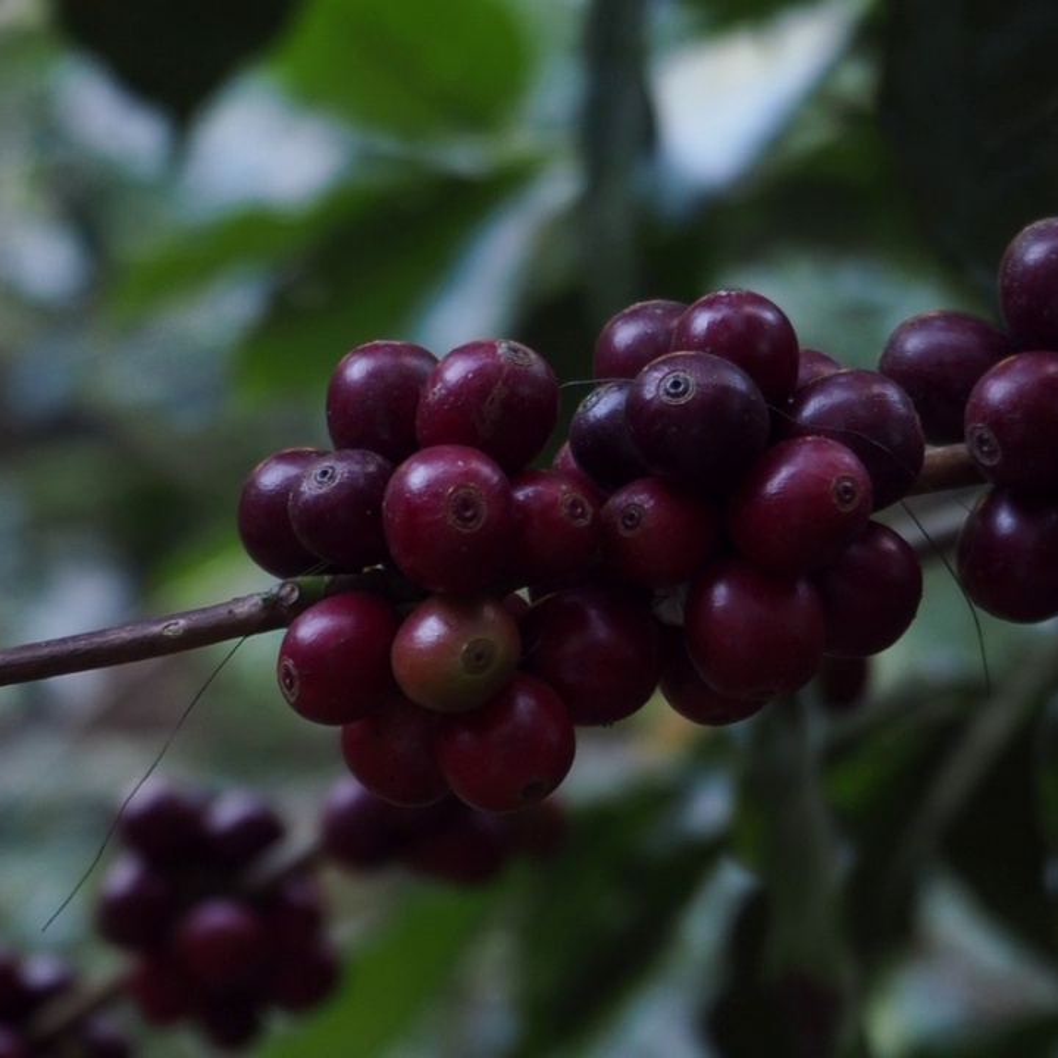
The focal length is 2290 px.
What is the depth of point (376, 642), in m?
0.21
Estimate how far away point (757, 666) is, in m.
0.20
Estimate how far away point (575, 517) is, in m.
0.21
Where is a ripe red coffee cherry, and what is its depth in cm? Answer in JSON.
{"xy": [450, 517], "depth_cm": 20.2}
